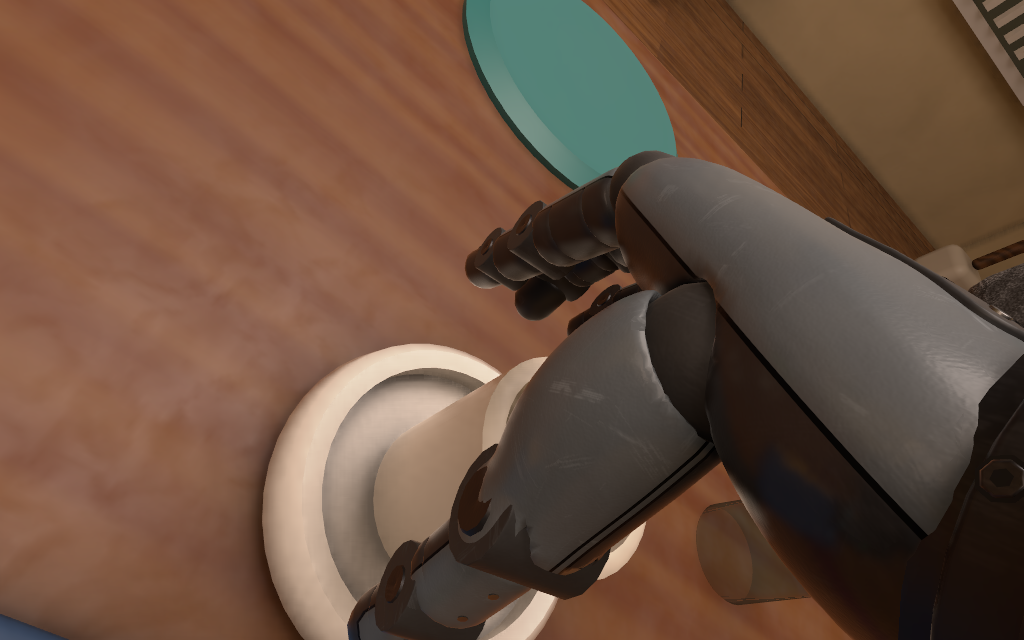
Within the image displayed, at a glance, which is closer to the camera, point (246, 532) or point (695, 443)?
point (695, 443)

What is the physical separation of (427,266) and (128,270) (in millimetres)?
178

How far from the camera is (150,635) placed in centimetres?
24.2

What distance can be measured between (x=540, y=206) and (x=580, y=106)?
1.546 ft

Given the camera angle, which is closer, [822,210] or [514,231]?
[514,231]

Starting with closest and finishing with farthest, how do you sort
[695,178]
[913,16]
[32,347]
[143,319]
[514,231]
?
[695,178] → [514,231] → [32,347] → [143,319] → [913,16]

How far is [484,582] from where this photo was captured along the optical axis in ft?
0.36

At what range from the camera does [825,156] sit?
2.75 meters

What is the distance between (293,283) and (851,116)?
3.38 metres

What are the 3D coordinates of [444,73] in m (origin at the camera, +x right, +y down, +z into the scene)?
(-0.058, -0.213, 0.513)

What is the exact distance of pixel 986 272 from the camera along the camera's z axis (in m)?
3.16

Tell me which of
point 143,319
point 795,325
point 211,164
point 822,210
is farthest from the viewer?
point 822,210

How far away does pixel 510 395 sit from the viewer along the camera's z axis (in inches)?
9.25

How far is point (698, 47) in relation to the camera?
88.81 inches

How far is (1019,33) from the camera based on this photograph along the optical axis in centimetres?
243.3

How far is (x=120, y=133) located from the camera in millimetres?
317

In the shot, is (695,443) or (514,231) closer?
(695,443)

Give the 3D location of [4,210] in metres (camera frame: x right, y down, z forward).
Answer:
(-0.231, -0.050, 0.270)

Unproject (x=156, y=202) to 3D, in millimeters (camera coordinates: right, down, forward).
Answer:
(-188, -62, 314)

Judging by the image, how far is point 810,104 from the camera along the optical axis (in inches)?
116.65

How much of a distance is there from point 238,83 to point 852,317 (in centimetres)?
40.5

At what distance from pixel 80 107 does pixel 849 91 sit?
3.36 m

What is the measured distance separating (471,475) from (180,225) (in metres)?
0.28
